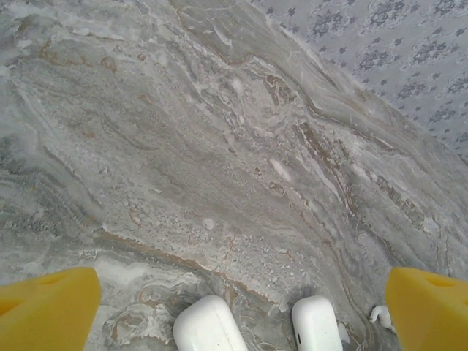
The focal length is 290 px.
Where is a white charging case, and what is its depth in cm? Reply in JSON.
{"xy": [205, 327], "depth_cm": 20.0}
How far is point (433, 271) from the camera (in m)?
0.42
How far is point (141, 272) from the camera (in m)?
0.21
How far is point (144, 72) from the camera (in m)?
0.27
